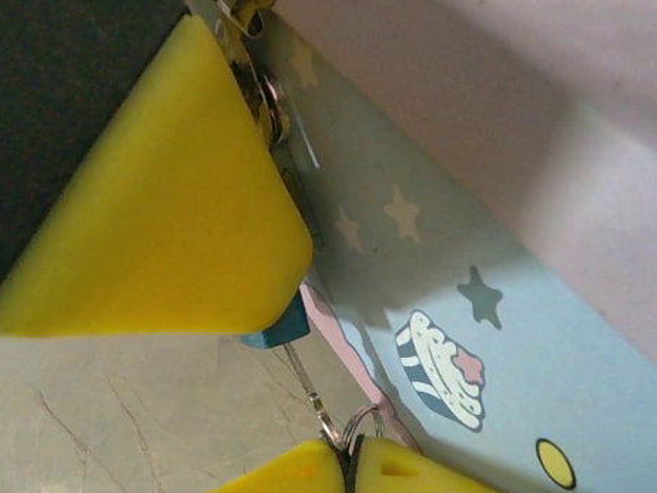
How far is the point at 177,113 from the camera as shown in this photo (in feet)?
0.176

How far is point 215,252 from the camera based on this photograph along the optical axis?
0.065 meters

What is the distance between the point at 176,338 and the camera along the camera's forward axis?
162 millimetres

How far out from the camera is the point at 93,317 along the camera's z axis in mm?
56

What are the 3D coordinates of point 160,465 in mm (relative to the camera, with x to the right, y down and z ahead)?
(-44, 57, 144)

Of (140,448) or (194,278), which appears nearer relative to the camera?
(194,278)

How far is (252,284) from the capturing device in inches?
2.85

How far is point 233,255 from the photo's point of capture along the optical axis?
6.7 cm

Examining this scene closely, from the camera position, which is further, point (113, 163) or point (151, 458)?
point (151, 458)

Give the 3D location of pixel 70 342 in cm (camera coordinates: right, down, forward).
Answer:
(-7.8, 2.9, 16.9)

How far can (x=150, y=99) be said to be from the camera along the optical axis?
0.171 feet

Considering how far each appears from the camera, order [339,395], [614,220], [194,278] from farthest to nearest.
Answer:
[339,395] → [194,278] → [614,220]

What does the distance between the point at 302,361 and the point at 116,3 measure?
0.114 meters

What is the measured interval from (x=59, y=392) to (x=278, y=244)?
0.398 feet

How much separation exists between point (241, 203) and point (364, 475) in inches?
1.62

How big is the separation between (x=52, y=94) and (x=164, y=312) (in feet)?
0.084

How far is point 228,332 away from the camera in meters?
0.074

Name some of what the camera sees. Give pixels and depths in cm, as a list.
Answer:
- tiny hard padlock (280,332): 8.3 cm
